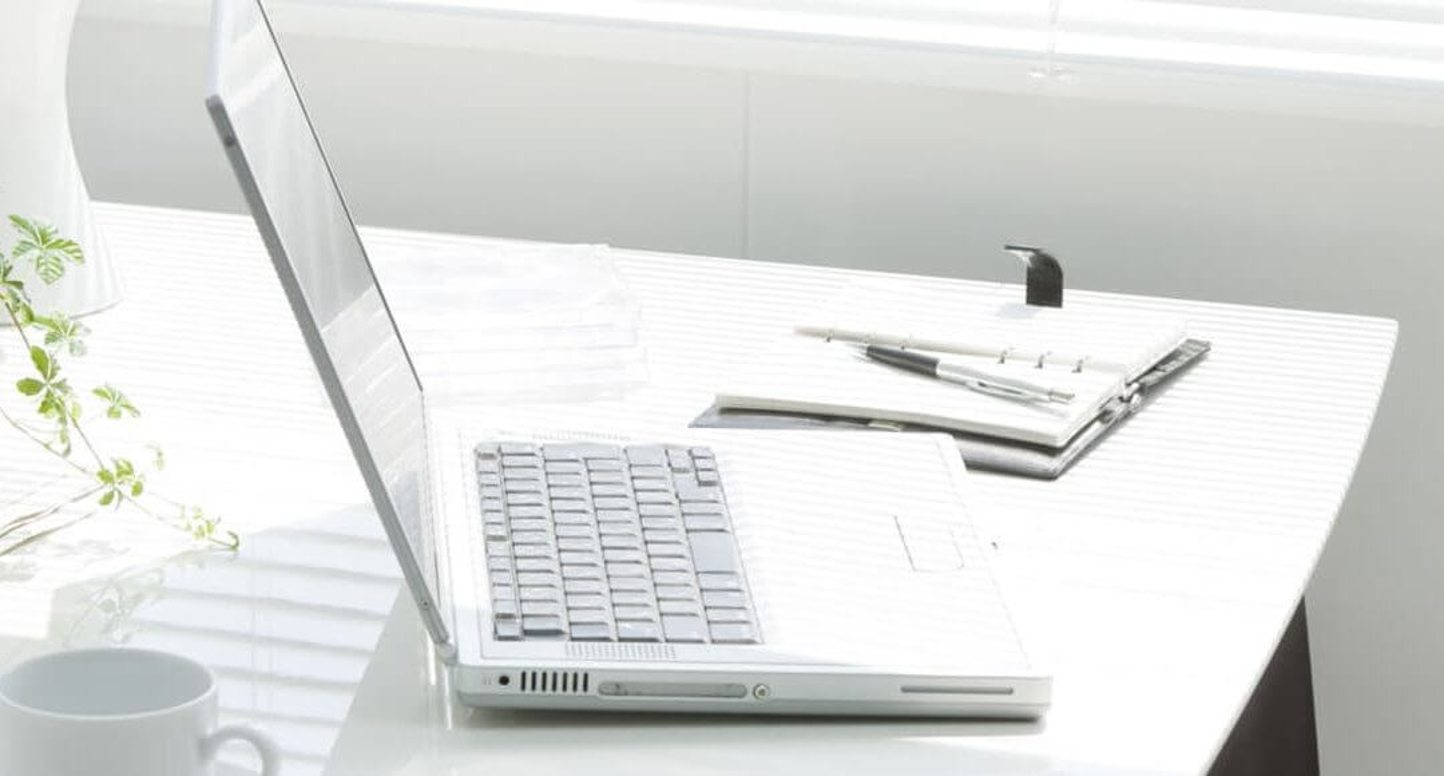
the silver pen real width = 0.01 m
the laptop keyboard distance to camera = 1.42 m
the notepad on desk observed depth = 1.74 m
